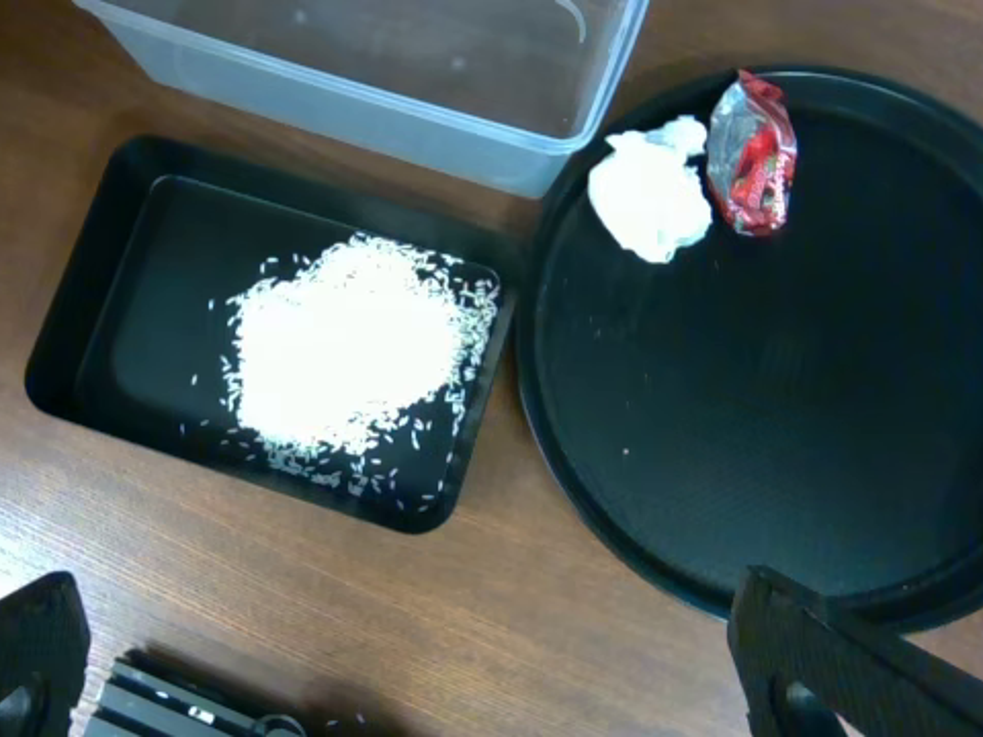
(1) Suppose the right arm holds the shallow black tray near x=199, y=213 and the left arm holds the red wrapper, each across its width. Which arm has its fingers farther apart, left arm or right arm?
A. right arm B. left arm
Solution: A. right arm
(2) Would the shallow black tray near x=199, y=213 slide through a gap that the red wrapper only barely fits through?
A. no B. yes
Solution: A. no
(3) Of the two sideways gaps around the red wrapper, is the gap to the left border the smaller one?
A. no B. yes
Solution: A. no
